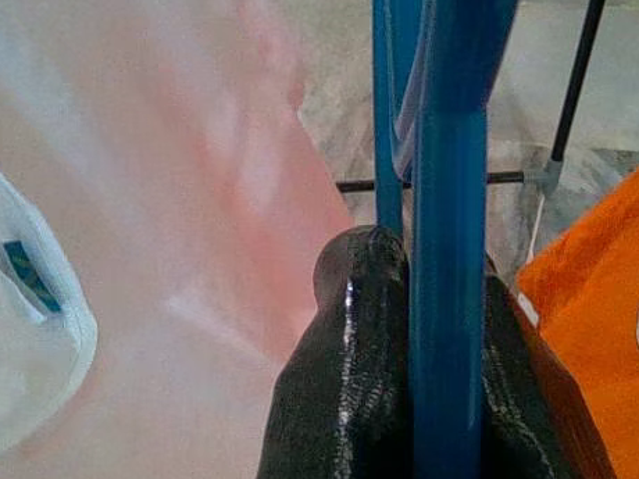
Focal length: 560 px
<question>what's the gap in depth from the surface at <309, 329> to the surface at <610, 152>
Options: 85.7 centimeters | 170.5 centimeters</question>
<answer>85.7 centimeters</answer>
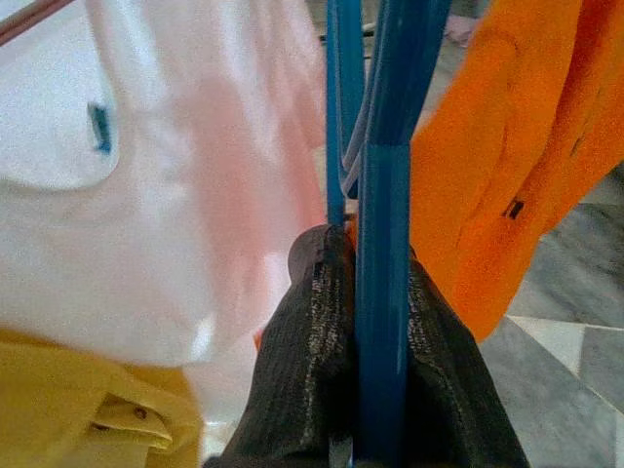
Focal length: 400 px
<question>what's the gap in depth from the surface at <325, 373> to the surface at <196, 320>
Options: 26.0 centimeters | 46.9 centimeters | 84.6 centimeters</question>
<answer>26.0 centimeters</answer>
